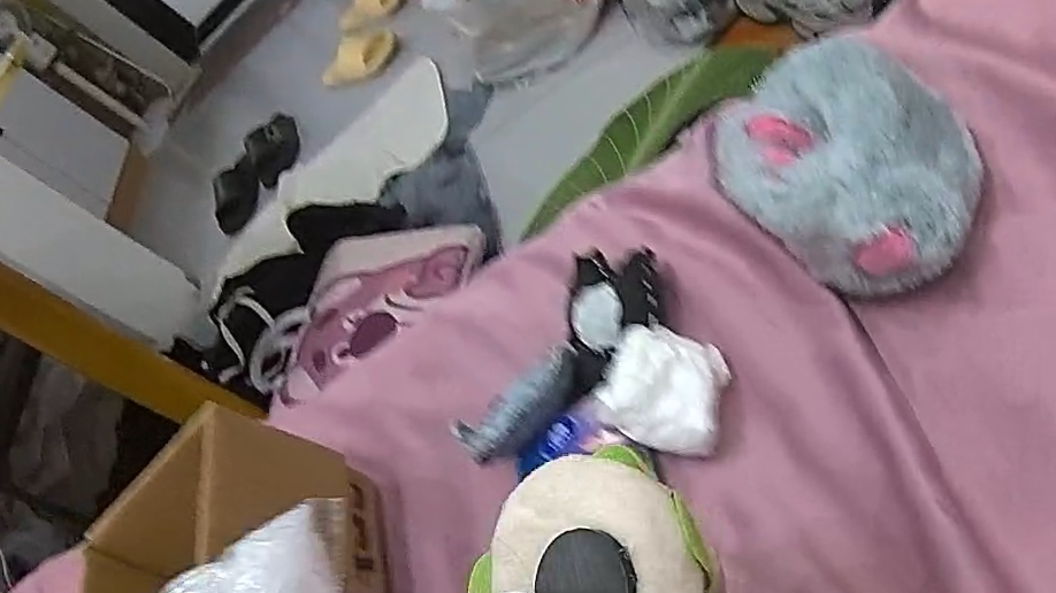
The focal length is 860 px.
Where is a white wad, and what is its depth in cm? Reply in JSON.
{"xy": [667, 390], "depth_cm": 30.0}
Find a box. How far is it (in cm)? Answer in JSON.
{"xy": [213, 505], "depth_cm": 31.4}
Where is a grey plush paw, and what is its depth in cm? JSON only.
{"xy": [857, 166], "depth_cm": 25.2}
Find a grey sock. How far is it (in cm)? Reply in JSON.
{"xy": [518, 413], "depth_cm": 33.7}
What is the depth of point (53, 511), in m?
1.168
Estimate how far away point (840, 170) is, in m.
0.256
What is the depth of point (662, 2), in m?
1.085
